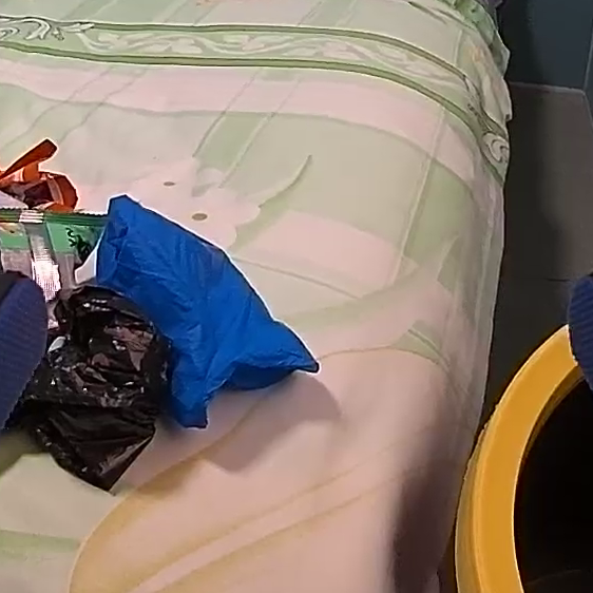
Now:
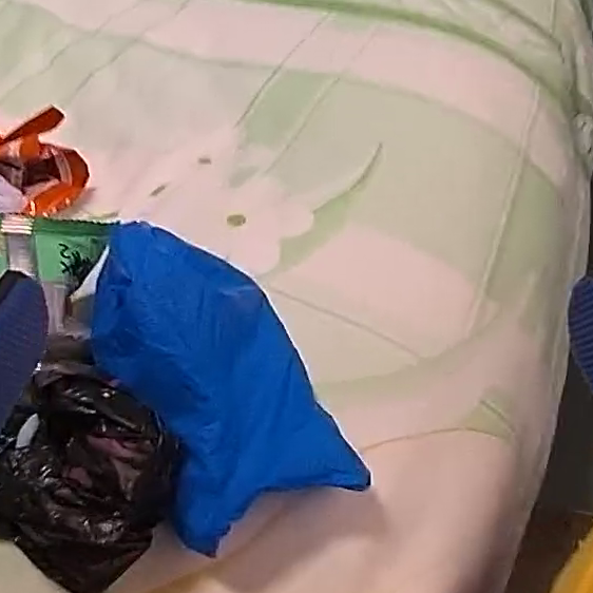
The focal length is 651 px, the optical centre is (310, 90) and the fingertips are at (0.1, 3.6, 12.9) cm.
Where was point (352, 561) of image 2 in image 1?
[317, 443]
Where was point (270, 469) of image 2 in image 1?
[241, 350]
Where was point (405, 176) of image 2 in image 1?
[332, 177]
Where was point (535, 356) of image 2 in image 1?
[455, 305]
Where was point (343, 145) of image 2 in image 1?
[280, 160]
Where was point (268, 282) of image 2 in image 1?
[229, 252]
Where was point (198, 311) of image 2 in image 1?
[178, 249]
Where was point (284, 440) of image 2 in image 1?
[250, 334]
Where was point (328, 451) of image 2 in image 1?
[284, 341]
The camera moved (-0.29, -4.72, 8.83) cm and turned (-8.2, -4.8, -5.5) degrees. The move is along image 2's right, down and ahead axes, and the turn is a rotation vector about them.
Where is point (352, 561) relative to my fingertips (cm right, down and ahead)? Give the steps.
Same point in image 1: (317, 443)
Lens distortion: too large to triangulate
Estimated depth ≈ 18.0 cm
Right of the camera ≈ 1.4 cm
Down from the camera ≈ 16.2 cm
Offset = (right, down, depth) − fingertips = (1.4, 16.2, 18.0) − (0.1, 3.6, 12.9) = (1.3, 12.6, 5.1) cm
Would closing now pinch that exact spot? no
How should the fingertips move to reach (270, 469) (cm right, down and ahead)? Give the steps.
Same point in image 1: (241, 350)
Lens distortion: too large to triangulate
Estimated depth ≈ 17.2 cm
Right of the camera ≈ -1.2 cm
Down from the camera ≈ 11.4 cm
Offset = (right, down, depth) − fingertips = (-1.2, 11.4, 17.2) − (0.1, 3.6, 12.9) = (-1.3, 7.8, 4.3) cm
Would closing now pinch that exact spot? no
